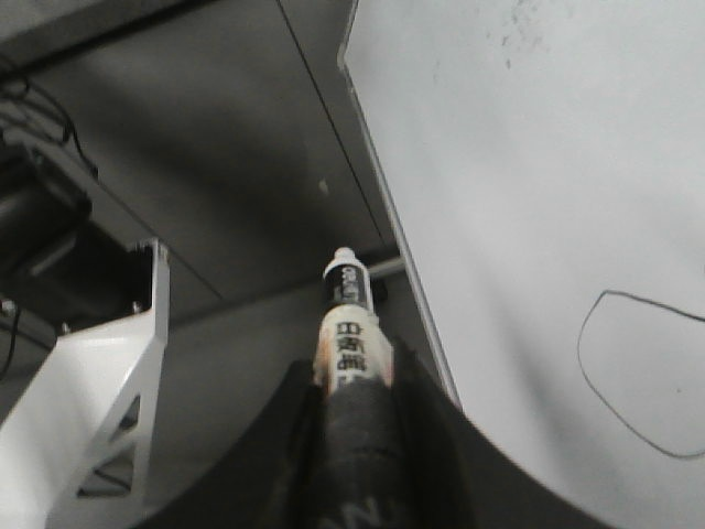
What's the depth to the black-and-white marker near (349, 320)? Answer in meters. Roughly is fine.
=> ~0.14 m.
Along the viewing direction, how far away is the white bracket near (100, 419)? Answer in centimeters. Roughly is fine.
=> ~49 cm.
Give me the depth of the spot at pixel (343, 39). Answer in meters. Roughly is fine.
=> ~0.80 m.
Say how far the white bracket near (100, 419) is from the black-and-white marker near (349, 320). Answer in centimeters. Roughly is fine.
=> ~43 cm.
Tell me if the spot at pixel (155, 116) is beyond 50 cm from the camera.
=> Yes.
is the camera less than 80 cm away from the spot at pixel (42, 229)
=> Yes.
